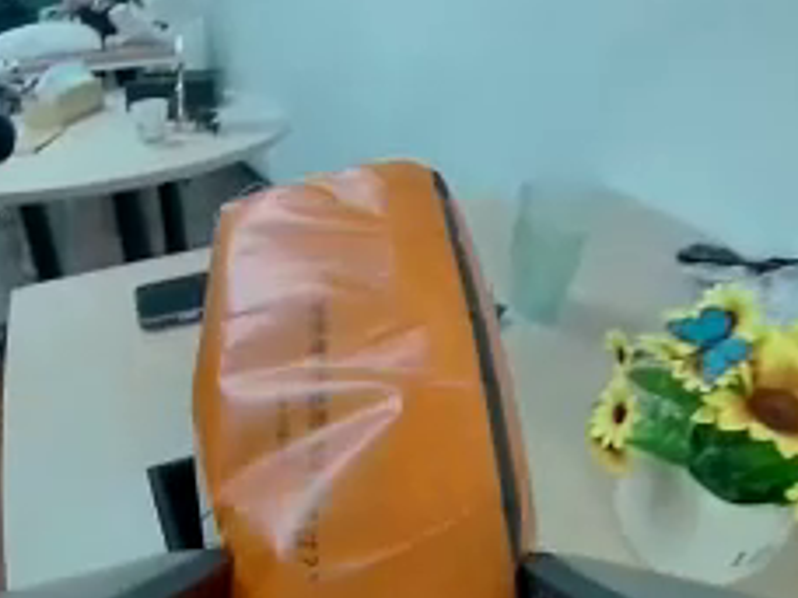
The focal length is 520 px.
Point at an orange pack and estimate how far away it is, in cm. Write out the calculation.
Location: (355, 389)
Edges: (218, 514), (526, 514)
Span in pixels = 526 - 218 = 308 px
Actual span ~ 5.3 cm
Distance from the camera = focal length * actual span / span in pixels = 520 * 5.3 / 308 = 8.9 cm
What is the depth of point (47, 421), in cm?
39.5
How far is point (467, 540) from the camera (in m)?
0.082
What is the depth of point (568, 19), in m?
0.969
